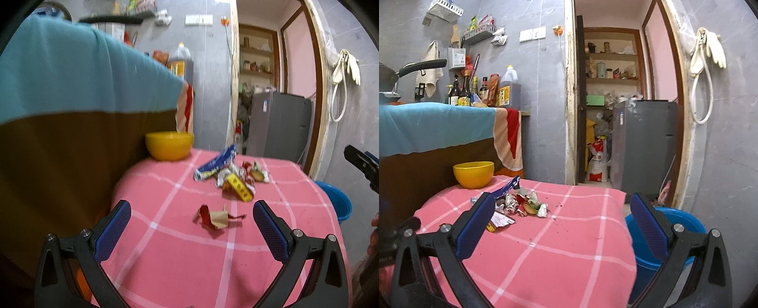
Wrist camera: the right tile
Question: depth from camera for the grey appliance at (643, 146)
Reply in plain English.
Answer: Roughly 43.6 in.

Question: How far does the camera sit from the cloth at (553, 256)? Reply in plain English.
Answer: Roughly 7.7 in.

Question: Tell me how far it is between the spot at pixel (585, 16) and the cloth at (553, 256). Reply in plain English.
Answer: My estimate is 102.4 in.

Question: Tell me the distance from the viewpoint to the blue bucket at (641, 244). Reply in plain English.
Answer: Roughly 17.7 in from the viewpoint.

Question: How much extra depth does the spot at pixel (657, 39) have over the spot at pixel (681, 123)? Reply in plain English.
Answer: Estimated 15.8 in.

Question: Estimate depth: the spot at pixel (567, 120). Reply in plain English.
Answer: 32.0 in or so.

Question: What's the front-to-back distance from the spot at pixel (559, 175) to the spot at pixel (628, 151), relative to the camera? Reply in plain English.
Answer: That's about 10.0 in.

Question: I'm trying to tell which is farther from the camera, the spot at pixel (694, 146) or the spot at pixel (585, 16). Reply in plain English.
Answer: It would be the spot at pixel (585, 16).

